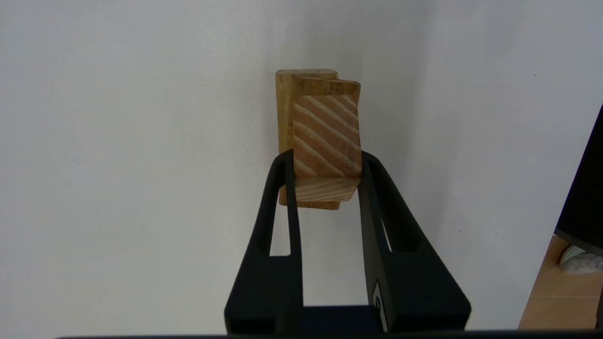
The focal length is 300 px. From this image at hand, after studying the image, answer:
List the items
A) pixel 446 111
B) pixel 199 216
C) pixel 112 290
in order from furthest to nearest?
1. pixel 112 290
2. pixel 199 216
3. pixel 446 111

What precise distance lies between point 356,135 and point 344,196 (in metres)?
0.03

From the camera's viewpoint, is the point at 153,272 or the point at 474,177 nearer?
the point at 474,177

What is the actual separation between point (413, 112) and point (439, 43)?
0.122 ft

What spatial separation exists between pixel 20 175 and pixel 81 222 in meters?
0.04

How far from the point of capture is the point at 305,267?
0.21m

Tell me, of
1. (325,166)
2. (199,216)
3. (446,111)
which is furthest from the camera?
(199,216)

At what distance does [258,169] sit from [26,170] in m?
0.14

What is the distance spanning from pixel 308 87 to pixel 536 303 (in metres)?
1.60

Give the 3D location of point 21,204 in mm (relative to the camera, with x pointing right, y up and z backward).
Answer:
(-176, -19, -186)

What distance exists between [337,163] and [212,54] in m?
0.09

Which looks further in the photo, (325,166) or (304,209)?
(304,209)

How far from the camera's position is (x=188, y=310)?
22.0 centimetres

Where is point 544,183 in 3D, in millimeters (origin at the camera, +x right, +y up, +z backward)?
(149, -6, -188)

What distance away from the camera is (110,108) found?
165 mm

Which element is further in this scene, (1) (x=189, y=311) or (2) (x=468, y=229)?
(1) (x=189, y=311)

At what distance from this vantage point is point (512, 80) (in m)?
0.16

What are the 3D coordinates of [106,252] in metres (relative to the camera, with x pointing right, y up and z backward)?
(-0.132, -0.052, -0.200)

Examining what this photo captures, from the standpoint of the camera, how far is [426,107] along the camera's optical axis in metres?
0.17

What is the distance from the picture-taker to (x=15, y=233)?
0.635ft

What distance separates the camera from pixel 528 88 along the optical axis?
0.545 ft

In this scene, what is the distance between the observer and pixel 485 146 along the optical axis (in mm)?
178

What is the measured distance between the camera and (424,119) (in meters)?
0.17
